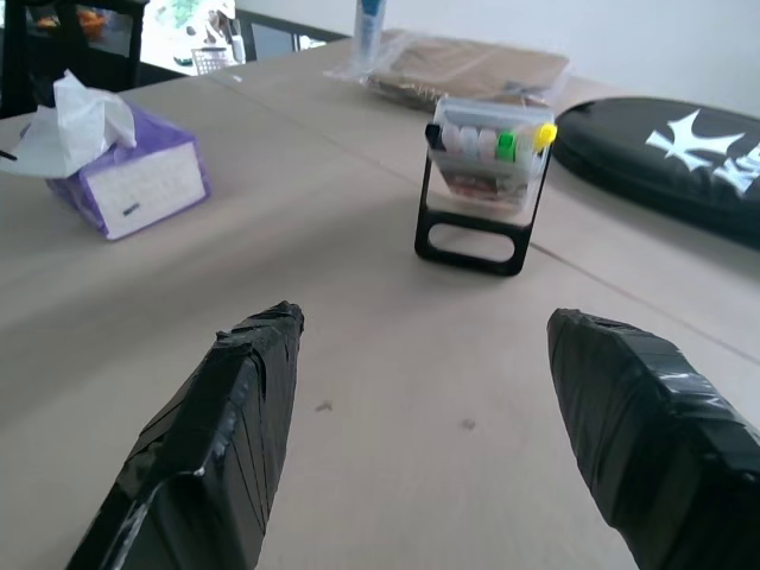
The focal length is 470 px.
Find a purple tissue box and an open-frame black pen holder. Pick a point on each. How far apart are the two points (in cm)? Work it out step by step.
Purple tissue box: at (127, 190), depth ~ 33.0 cm
Open-frame black pen holder: at (429, 219), depth ~ 31.2 cm
Offset across the image ~ 21.5 cm
Depth offset = 33.0 - 31.2 = 1.8 cm
Total distance = sqrt(offset across the image**2 + depth offset**2) = sqrt(21.5**2 + 1.8**2) = 21.6 cm
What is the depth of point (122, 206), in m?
0.332
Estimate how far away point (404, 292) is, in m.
0.299
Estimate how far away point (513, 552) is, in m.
0.179
